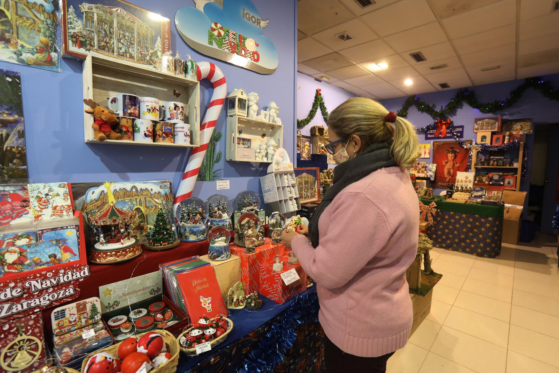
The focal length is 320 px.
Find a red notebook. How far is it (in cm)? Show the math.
Location: (201, 292)
Endpoints: (190, 270), (213, 317)
Apparent span = sqrt((213 - 190)^2 + (317 - 270)^2) = 52 px
Real span ≈ 20.9 cm
Depth = focal length * real span / apparent span = 320 * 20.9 / 52 = 128.6 cm
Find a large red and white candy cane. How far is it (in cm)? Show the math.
Location: (204, 129)
Endpoints: (175, 215), (218, 68)
Apparent span = sqrt((218 - 175)^2 + (215 - 68)^2) = 153 px
Real span ≈ 84.7 cm
Depth = focal length * real span / apparent span = 320 * 84.7 / 153 = 177.2 cm
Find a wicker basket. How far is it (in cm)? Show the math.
Location: (211, 342)
Endpoints: (180, 348), (232, 328)
Apparent span = sqrt((232 - 180)^2 + (348 - 328)^2) = 56 px
Real span ≈ 19.5 cm
Depth = focal length * real span / apparent span = 320 * 19.5 / 56 = 111.4 cm
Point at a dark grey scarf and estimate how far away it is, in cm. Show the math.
Location: (351, 176)
Endpoints: (308, 234), (385, 142)
Apparent span = sqrt((385 - 308)^2 + (234 - 142)^2) = 120 px
Real span ≈ 42.8 cm
Depth = focal length * real span / apparent span = 320 * 42.8 / 120 = 114.1 cm
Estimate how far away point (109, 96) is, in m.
1.467
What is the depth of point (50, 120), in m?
1.328
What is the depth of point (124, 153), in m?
1.550
